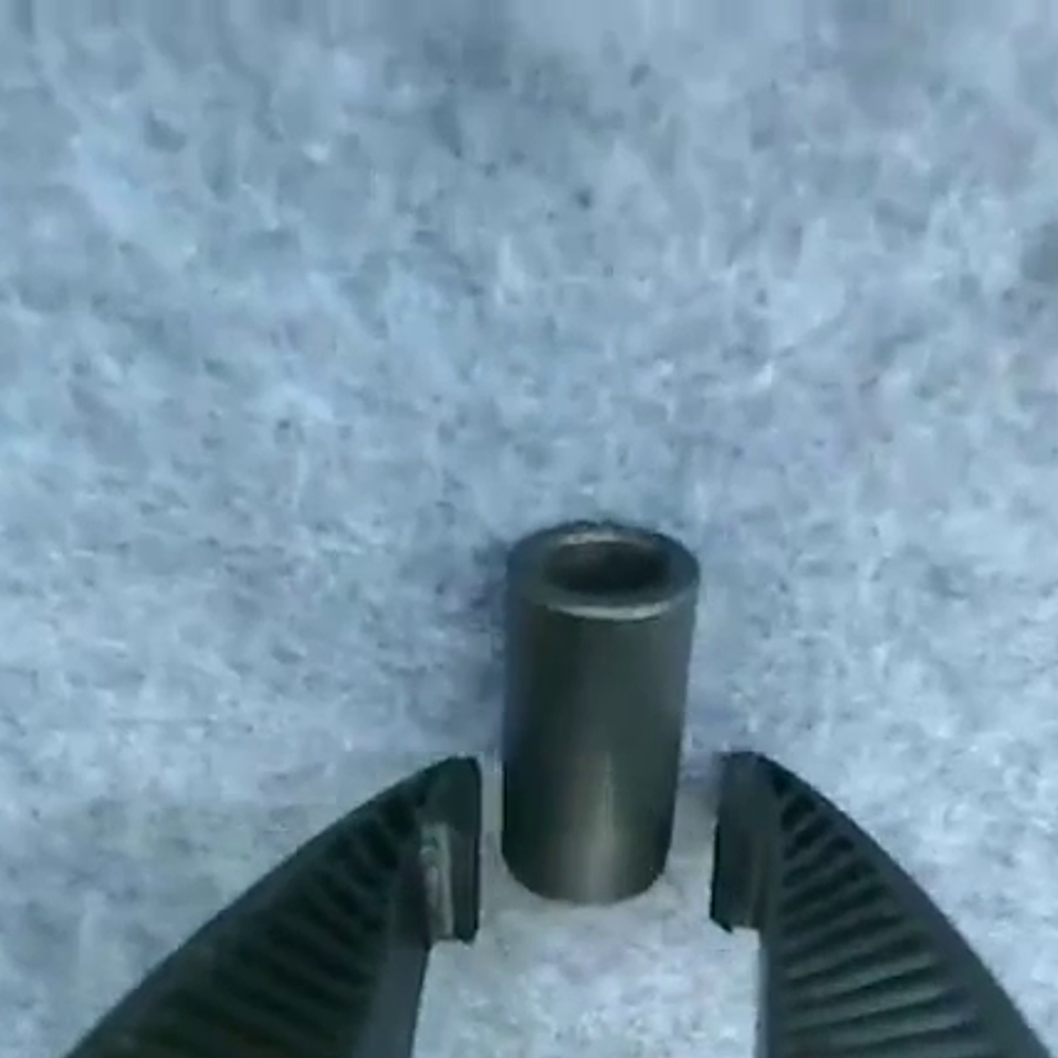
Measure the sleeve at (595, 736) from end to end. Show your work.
Actual size ≈ 3.9 cm
Edge pixels: (587, 903), (606, 523)
Size in pixels = √((606 - 587)² + (903 - 523)²) = 380 px
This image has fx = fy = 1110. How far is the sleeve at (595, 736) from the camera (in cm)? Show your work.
Depth = focal length · actual size / size in pixels = 1110 · 3.9 / 380 = 11.4 cm
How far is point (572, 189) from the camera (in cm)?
9.4
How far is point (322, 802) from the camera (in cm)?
12.6
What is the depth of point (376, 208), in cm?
9.5
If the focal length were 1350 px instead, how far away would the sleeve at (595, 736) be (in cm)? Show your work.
Depth = focal length · actual size / size in pixels = 1350 · 3.9 / 380 = 13.9 cm
